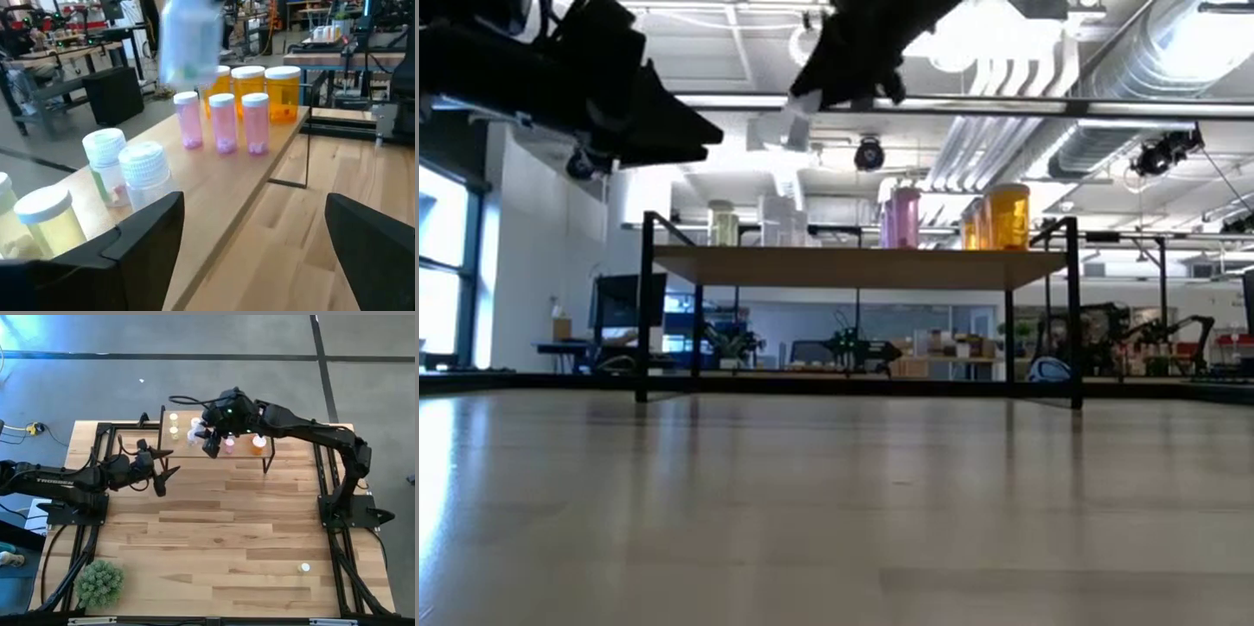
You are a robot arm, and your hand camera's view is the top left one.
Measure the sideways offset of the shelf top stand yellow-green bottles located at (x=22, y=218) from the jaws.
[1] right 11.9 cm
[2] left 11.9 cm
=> [2]
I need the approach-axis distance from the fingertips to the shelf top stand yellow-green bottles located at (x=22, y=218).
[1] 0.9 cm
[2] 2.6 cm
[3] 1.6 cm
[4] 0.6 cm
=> [2]
